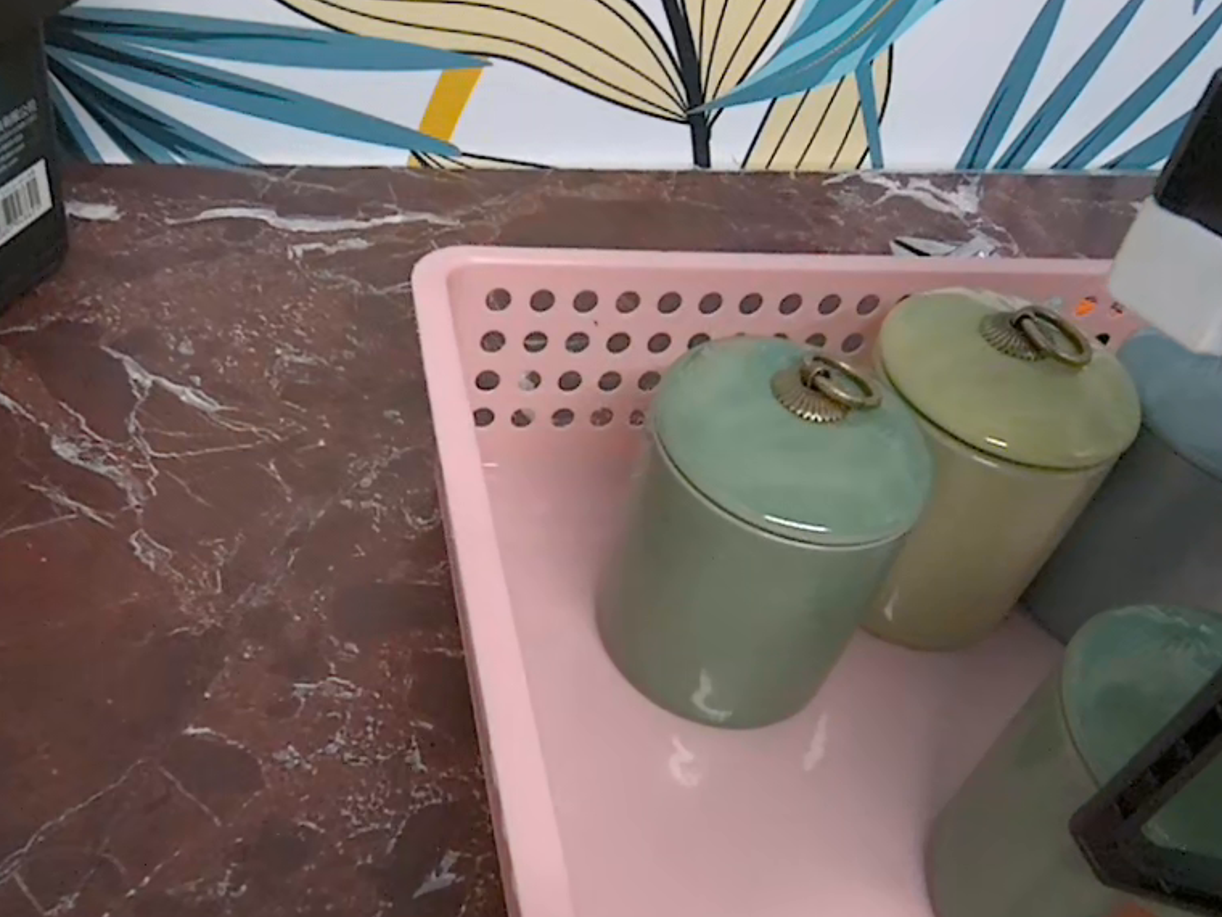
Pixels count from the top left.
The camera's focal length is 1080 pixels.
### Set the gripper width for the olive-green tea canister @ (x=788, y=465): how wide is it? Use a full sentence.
The true width of the olive-green tea canister @ (x=788, y=465) is 70 mm.

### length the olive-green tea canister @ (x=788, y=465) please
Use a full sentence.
In the real world, the longest dimension of the olive-green tea canister @ (x=788, y=465) is about 109 mm.

